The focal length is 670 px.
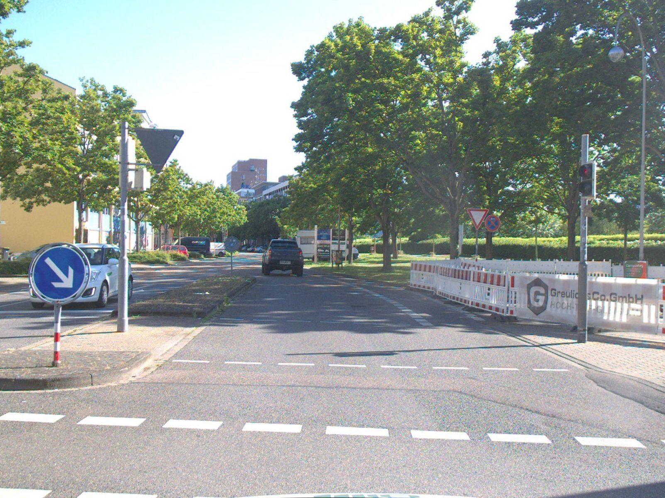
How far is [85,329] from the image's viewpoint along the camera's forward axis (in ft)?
38.1

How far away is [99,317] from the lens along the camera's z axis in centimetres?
1358

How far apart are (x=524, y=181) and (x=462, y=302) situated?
2806cm

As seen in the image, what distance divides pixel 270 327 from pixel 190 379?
4.96 m

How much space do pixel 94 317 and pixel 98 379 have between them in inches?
257

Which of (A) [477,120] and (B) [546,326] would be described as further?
(A) [477,120]

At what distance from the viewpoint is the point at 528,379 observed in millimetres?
8157

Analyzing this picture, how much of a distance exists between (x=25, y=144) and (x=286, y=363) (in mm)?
25058

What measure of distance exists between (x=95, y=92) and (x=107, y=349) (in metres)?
36.6

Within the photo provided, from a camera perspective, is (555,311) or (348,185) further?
(348,185)

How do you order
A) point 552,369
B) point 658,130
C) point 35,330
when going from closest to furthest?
point 552,369
point 35,330
point 658,130

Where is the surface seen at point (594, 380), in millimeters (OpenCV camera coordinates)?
(3137, 1503, 8028)

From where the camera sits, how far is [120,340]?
10.2 meters

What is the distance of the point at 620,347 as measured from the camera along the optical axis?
10563 millimetres

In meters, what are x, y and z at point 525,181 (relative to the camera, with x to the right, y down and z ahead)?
(13.04, -4.36, 45.19)

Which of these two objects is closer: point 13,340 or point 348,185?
point 13,340

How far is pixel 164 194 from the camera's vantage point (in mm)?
60401

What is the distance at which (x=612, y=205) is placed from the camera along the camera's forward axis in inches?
1586

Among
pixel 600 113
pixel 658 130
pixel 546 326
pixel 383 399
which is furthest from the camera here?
pixel 658 130

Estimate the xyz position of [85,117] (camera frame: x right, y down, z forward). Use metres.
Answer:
(-15.17, -7.71, 41.12)

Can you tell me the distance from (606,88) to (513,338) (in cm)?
2066

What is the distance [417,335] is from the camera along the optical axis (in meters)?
11.9

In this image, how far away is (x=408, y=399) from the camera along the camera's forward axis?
6892mm
